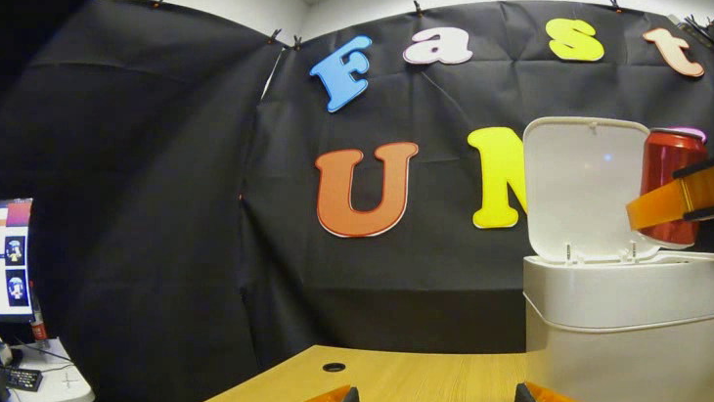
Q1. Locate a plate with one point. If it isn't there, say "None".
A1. None

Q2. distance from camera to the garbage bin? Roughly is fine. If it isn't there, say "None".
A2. 4 inches or so.

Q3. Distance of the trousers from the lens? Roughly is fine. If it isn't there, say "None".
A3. None

